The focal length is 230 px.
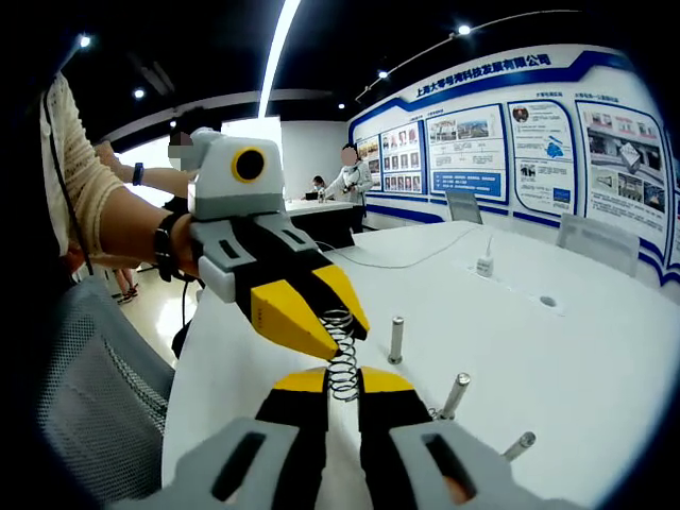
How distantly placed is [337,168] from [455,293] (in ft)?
15.013

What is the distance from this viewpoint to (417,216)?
3047 mm

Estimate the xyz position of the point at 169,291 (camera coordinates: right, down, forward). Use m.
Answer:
(-2.208, 0.362, 2.189)

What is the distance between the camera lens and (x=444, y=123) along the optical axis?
6.850 feet

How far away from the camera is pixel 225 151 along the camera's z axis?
0.125 meters

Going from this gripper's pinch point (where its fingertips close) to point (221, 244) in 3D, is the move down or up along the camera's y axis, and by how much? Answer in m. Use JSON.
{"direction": "up", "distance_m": 0.073}

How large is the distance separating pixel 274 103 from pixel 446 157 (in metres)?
3.420

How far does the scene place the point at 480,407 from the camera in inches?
5.91

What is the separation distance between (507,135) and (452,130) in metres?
0.747

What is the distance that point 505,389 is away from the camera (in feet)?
0.523

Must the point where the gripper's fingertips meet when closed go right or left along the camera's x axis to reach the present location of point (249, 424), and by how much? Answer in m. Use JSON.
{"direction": "left", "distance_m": 0.033}

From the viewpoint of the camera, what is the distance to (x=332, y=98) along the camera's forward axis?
345.5 centimetres

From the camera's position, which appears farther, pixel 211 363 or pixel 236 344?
pixel 236 344

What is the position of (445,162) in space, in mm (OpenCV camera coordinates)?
(1216, -1209, 2292)

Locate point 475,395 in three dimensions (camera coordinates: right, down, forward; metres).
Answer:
(0.130, 0.131, 0.165)

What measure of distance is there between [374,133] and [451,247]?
142.03 inches

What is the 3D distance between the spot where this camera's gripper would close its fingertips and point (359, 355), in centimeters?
13.2

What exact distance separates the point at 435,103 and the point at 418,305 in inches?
113.08

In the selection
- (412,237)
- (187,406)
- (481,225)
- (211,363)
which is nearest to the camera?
(187,406)

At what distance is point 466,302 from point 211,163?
391 millimetres

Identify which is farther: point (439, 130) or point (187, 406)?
point (439, 130)

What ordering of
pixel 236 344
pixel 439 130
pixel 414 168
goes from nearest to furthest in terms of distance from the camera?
pixel 236 344 → pixel 439 130 → pixel 414 168

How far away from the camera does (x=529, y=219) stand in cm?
150.4

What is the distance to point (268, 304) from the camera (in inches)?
3.79

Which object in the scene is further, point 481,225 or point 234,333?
point 481,225

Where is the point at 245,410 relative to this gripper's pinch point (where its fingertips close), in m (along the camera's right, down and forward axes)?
(-0.100, 0.082, 0.043)

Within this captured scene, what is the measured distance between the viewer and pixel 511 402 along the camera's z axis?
142 millimetres
